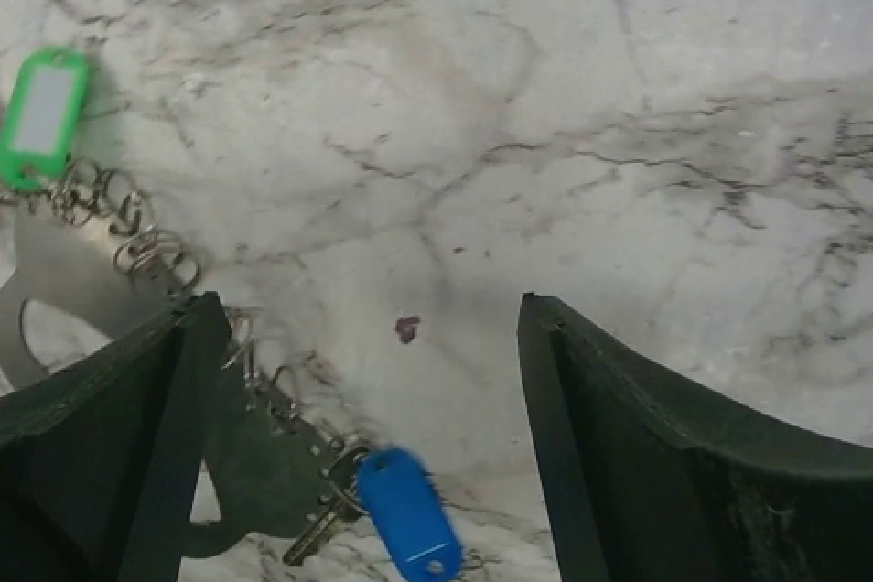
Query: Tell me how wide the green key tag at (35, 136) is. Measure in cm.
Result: about 2.3 cm
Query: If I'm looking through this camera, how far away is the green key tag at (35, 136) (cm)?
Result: about 22.5 cm
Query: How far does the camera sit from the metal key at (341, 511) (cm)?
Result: about 24.0 cm
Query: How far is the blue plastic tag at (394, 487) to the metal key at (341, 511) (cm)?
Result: about 2.3 cm
